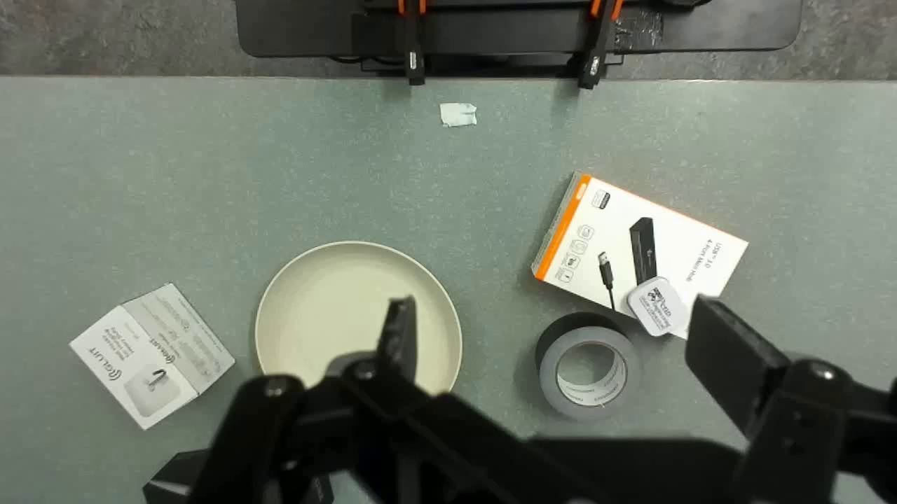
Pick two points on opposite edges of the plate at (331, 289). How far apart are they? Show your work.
Physical size: about 24.5 cm
Edges: (257, 310), (458, 321)
Size in the image = sqrt((458 - 257)^2 + (321 - 310)^2) = 201 px
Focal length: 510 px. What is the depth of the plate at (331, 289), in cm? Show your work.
Distance = focal length * physical size / size in the image = 510 * 24.5 / 201 = 62.2 cm
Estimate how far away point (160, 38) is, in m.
1.362
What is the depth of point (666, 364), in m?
0.634
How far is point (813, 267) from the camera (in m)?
0.594
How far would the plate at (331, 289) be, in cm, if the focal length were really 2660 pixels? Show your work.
Distance = focal length * physical size / size in the image = 2660 * 24.5 / 201 = 324.2 cm
